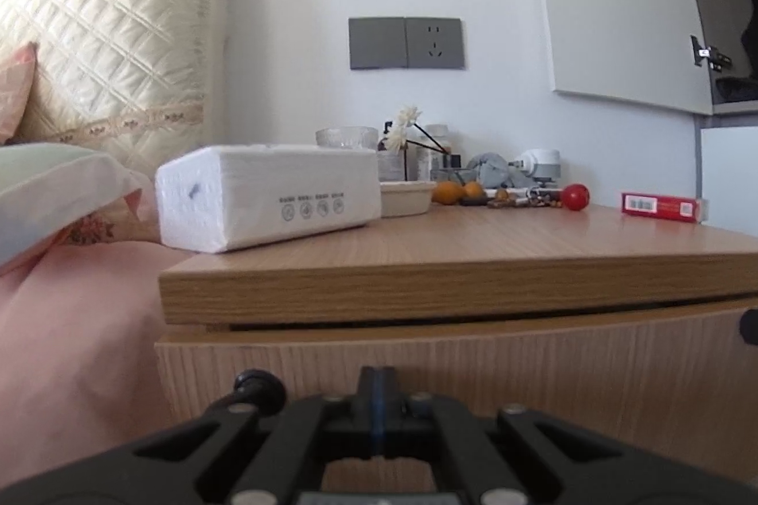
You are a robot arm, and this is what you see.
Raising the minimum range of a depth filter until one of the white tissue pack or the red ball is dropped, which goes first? the white tissue pack
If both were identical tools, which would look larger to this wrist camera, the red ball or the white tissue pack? the white tissue pack
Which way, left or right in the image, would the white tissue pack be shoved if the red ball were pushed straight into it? left
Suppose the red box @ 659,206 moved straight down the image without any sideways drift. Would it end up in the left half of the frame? no
